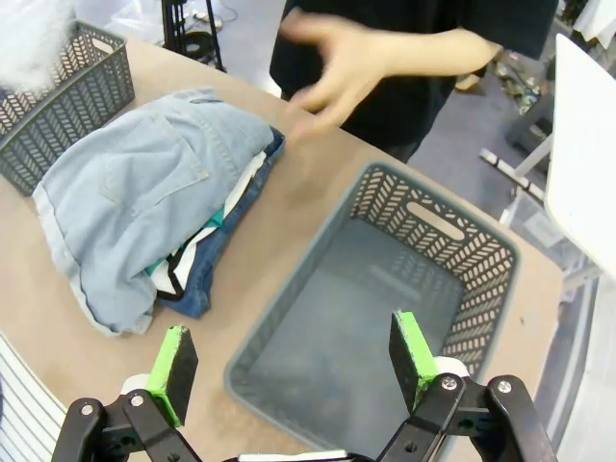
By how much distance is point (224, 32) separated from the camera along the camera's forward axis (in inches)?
78.08

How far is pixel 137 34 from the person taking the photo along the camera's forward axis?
174.2 cm

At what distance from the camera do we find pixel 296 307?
435mm

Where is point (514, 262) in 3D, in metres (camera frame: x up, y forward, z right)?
(-0.026, 0.366, 0.245)

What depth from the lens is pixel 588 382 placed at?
1177 mm

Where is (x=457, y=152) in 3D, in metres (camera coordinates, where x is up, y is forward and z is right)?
(0.475, 1.745, 0.811)

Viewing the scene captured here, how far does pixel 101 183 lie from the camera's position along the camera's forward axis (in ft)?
1.194

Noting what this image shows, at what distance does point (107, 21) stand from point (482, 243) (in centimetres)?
294.0

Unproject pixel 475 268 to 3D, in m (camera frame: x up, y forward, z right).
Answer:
(-0.038, 0.436, 0.226)

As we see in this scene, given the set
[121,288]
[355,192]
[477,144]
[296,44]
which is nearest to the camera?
[121,288]

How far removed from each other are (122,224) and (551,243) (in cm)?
193.2

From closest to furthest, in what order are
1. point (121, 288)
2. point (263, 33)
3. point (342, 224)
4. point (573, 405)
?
point (121, 288), point (342, 224), point (573, 405), point (263, 33)

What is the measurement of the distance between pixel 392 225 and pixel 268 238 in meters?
0.170

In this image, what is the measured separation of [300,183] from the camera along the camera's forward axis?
51.5 cm

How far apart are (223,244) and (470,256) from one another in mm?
328

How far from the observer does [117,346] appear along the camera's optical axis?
1.261 ft

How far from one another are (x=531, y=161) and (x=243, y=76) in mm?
1657

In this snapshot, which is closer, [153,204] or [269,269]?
[153,204]

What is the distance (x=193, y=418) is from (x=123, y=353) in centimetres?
12.0

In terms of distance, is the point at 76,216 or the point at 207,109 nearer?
the point at 76,216

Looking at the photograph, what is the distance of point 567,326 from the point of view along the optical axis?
55.65 inches

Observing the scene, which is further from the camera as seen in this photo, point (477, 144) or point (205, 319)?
point (477, 144)

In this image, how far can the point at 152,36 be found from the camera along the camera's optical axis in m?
1.740
